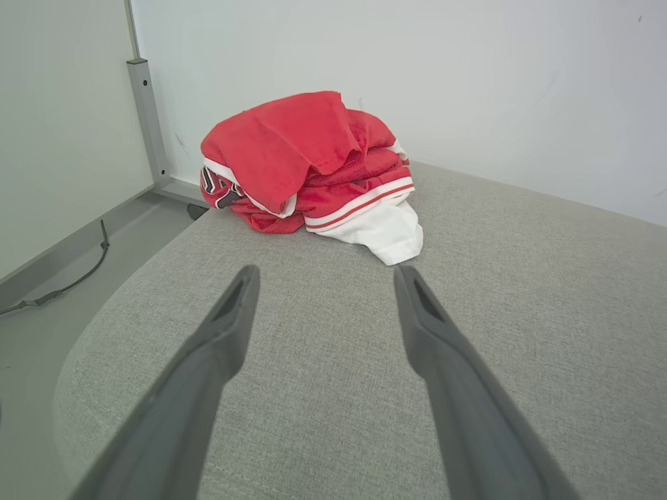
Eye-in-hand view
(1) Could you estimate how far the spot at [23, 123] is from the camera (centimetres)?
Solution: roughly 55.5 centimetres
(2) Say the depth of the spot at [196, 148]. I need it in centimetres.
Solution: roughly 86.0 centimetres
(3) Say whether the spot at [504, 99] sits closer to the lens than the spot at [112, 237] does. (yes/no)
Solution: yes
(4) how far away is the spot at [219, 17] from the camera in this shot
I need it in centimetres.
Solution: roughly 64.5 centimetres
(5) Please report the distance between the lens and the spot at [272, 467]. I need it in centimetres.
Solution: roughly 20.6 centimetres
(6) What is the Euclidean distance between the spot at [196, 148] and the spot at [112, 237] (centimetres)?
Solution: roughly 33.2 centimetres
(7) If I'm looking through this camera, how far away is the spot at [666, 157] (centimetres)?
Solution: roughly 56.1 centimetres
